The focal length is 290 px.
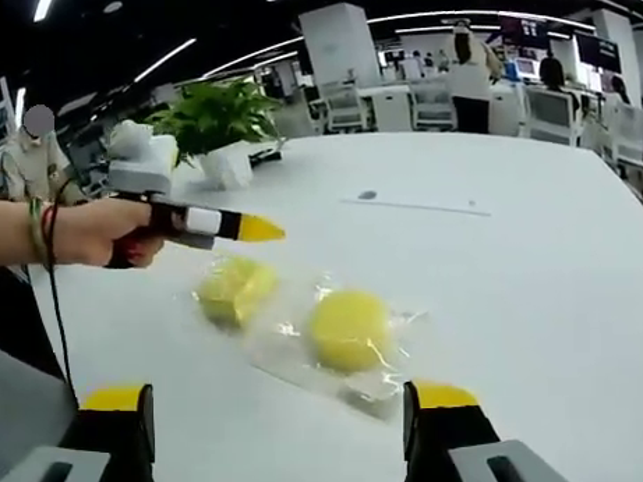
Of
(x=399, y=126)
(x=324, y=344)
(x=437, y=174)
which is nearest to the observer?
(x=324, y=344)

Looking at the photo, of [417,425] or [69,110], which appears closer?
[417,425]

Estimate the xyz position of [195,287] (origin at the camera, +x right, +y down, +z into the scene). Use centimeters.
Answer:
(-19.6, 7.3, 42.9)

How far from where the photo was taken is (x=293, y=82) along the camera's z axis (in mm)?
5177

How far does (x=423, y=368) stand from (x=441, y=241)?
0.711ft

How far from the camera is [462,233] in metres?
0.419

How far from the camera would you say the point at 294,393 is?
0.249 m

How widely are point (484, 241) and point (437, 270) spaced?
0.346ft

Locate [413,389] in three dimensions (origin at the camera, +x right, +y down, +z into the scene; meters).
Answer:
(0.037, 0.055, 0.097)

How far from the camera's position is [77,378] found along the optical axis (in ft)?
0.912

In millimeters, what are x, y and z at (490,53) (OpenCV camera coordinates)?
(1584, -1678, 1923)

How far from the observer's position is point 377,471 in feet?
0.560

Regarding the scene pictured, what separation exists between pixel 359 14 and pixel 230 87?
5.470m

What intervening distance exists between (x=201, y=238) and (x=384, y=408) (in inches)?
9.40

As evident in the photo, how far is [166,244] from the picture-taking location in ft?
1.965

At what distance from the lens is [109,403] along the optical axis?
0.070 m

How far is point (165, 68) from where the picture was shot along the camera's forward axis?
4563mm

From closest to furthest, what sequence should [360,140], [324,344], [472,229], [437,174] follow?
[324,344] → [472,229] → [437,174] → [360,140]

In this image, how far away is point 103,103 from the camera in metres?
4.217

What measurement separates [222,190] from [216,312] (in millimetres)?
578

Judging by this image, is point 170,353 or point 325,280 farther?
point 325,280

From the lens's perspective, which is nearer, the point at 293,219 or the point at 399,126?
the point at 293,219

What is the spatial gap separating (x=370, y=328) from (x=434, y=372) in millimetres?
77
